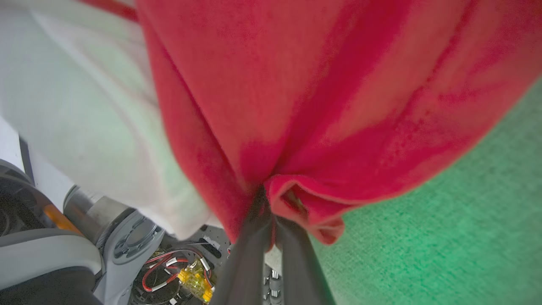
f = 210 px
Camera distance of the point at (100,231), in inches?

Close to 12.1 in.

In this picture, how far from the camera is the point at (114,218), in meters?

Around 0.317 m.

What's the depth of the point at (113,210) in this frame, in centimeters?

It's 32.0 cm away.

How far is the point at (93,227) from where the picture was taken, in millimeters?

It's 308 mm away.

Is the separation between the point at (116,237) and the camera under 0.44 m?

yes

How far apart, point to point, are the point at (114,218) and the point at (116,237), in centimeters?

It comes to 3.6 cm.

